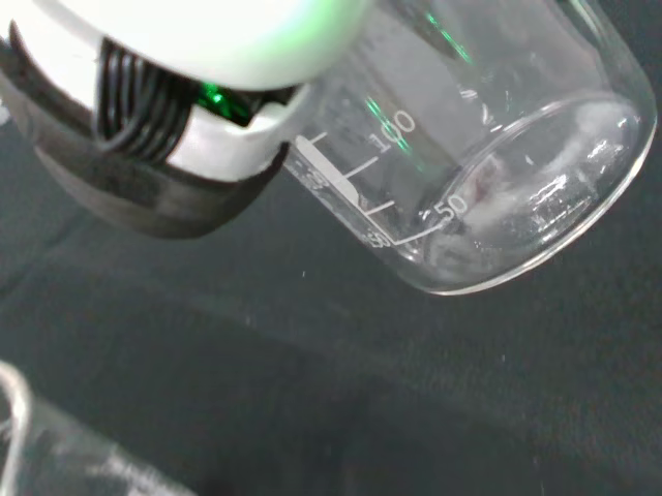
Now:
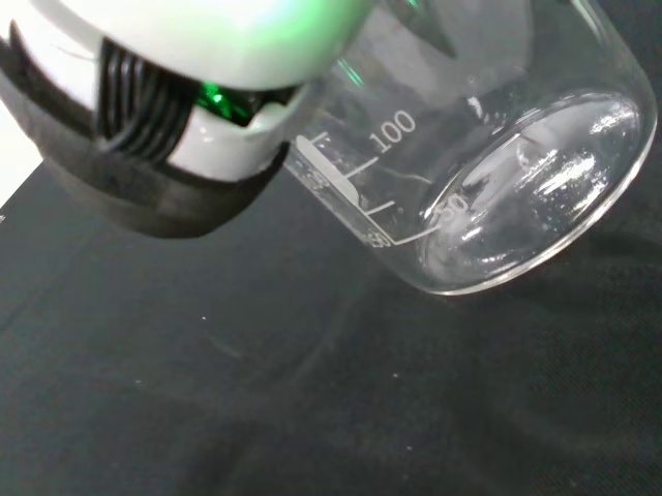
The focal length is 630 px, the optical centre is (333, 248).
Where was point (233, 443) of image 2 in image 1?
[361, 383]
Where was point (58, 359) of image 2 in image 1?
[143, 278]
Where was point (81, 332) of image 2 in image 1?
[164, 257]
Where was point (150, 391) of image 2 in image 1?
[262, 325]
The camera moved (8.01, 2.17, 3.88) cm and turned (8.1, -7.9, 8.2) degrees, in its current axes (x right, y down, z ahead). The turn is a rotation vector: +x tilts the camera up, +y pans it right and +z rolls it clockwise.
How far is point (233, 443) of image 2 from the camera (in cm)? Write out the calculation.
Same point in image 1: (361, 383)
Lens distortion: small
Corrected for the turn = (361, 383) rotated by (-8.1, 7.9, -8.2) degrees = (479, 471)
Shift in x = 479 - 233 = 246 px
Pixels from centre = 479 - 333 = 146 px
Depth = (focal length × move right - pixels from centre × move ahead) / shift = (630 × 8.01 - 146 × 3.88) / 246 = (5046.3 - 566.48) / 246 = 4479.82 / 246 = 18.2 cm
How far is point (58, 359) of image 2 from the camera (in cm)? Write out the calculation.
Same point in image 1: (143, 278)
Lens distortion: small
Corrected for the turn = (143, 278) rotated by (-8.1, 7.9, -8.2) degrees = (244, 387)
Shift in x = 244 - 58 = 186 px
Pixels from centre = 244 - 333 = -89 px
Depth = (focal length × move right - pixels from centre × move ahead) / shift = (630 × 8.01 - (-89) × 3.88) / 186 = (5046.3 - (-345.32)) / 186 = 5391.62 / 186 = 29.0 cm
